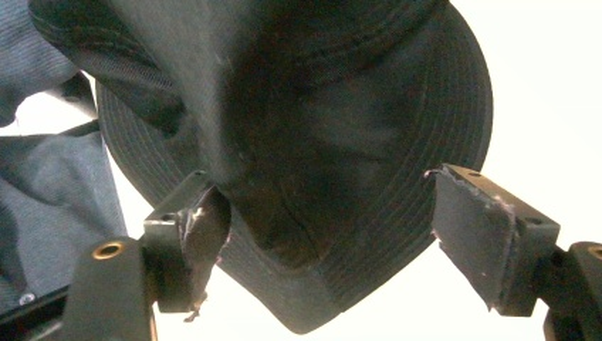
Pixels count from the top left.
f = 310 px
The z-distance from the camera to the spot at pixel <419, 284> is 13 inches.
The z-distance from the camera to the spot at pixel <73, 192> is 15 inches.
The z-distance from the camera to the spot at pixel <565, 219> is 13 inches.
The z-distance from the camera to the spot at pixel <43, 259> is 13 inches.
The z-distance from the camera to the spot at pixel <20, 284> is 13 inches.
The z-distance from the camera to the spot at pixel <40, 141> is 17 inches.
